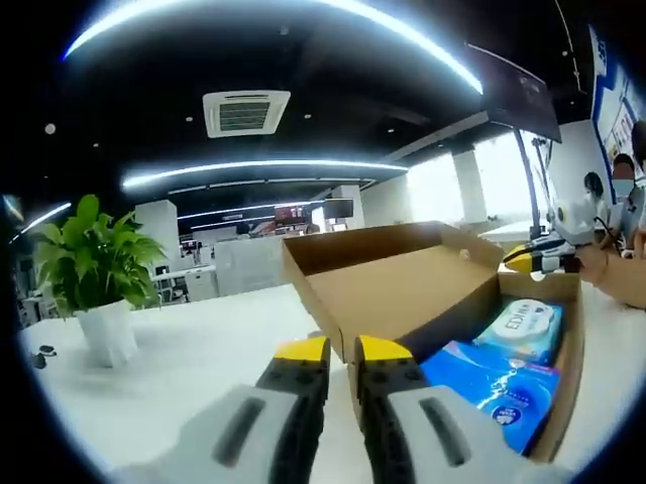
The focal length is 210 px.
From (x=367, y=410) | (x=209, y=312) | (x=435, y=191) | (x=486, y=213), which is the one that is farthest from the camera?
(x=435, y=191)

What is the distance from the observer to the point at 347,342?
0.16 meters

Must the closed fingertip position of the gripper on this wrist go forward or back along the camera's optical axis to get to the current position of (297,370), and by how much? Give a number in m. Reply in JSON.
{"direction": "back", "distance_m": 0.053}

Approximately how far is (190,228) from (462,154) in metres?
6.92

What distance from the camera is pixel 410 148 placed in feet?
13.50

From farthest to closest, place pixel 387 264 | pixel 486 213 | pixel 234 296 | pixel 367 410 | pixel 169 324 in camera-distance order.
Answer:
pixel 486 213, pixel 234 296, pixel 169 324, pixel 387 264, pixel 367 410

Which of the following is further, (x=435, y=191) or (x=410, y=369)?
(x=435, y=191)

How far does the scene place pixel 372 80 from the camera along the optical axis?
197.1 centimetres

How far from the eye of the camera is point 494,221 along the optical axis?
327.8 cm

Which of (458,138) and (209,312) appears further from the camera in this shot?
(458,138)

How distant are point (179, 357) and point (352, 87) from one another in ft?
9.43

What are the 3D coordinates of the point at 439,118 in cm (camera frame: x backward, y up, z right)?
(-295.2, 225.3, 179.1)

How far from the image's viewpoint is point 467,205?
12.383 feet

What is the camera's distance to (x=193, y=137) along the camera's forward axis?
84.98 inches

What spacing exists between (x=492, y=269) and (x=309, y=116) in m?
3.02

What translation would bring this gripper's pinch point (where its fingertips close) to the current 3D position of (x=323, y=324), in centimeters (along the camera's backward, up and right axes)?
(-4.2, -1.4, -1.0)

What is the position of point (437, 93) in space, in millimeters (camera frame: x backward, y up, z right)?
(-2229, 2206, 1434)

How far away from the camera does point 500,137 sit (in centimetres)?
278.8

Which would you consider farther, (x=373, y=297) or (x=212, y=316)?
(x=212, y=316)

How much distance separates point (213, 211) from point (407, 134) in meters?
4.94

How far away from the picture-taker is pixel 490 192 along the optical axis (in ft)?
10.74

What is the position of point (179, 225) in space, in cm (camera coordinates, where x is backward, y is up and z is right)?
(-460.6, 55.4, -438.4)

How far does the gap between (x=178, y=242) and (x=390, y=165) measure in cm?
581.8

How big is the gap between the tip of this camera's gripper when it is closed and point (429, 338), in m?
0.12

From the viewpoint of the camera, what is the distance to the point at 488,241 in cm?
29.5

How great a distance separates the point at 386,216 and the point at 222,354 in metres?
5.43

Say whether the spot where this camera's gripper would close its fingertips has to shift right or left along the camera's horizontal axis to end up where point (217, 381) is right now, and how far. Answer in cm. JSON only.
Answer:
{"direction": "left", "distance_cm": 17.9}
